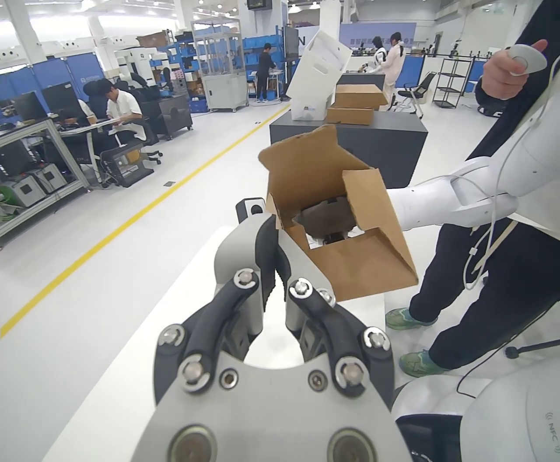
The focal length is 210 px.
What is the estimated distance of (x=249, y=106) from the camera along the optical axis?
19.405 feet

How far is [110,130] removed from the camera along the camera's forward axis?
2635 mm

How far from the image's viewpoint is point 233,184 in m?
2.493

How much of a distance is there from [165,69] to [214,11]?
3816mm

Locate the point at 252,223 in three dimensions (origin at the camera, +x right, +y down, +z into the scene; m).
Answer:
(-0.011, -0.005, 0.109)

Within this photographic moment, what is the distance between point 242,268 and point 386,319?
51.66 inches

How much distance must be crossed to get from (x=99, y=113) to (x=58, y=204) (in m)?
1.353

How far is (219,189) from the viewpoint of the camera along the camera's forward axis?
2.413 meters

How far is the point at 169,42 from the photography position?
5.274 metres

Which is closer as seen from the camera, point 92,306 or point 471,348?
point 471,348

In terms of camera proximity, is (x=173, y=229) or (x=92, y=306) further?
(x=173, y=229)

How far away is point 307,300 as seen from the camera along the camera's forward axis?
8.3 cm

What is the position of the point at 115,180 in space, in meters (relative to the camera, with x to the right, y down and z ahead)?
(-2.128, -0.714, 2.728)

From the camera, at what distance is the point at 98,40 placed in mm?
4816

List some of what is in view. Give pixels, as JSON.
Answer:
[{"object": "person", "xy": [502, 262]}, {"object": "box", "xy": [327, 215]}]

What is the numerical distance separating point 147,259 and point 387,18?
8.487 m

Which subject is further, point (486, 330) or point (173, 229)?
point (173, 229)

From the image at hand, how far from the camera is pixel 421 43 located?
5.355 metres
